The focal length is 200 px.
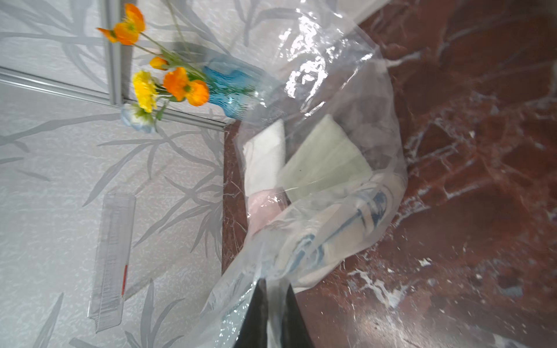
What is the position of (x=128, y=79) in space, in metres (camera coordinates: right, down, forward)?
(-0.426, -0.265, 0.575)

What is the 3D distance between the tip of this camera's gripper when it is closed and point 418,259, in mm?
280

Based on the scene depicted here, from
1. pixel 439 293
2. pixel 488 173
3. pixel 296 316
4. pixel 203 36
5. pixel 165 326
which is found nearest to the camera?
pixel 296 316

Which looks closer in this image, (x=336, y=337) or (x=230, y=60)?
(x=336, y=337)

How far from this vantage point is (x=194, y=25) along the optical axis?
0.423 metres

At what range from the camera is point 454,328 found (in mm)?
242

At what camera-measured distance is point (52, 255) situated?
1.875 ft

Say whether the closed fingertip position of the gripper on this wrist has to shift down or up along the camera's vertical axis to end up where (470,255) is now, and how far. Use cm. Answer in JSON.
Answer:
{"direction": "down", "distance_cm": 3.9}

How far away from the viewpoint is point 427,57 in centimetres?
28.3

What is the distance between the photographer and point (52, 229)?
57.6 cm

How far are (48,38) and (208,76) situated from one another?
1.179 ft

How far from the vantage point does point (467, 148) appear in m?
0.244

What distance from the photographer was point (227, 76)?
52.3cm

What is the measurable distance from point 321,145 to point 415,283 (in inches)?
10.28

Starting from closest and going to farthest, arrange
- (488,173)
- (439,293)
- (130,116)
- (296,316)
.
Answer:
(296,316)
(488,173)
(439,293)
(130,116)

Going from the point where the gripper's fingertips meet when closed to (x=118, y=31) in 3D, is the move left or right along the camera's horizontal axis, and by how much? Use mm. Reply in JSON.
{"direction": "left", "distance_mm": 241}

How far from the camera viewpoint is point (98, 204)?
2.107 feet

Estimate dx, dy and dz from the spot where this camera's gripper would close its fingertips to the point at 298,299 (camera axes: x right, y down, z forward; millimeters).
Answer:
(60, 220, 362)

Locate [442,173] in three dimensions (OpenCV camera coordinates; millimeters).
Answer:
(227, -2, 261)

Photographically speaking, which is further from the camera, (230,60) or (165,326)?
(165,326)

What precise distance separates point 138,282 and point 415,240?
32.65 inches

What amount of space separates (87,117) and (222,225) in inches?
22.77

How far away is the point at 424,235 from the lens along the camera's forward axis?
273 mm

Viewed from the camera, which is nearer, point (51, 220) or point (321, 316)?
point (321, 316)

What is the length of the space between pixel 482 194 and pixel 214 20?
1.734ft

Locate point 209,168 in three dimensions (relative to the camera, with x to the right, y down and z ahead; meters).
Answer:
(-0.280, -0.027, 0.867)

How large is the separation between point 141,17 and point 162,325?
34.05 inches
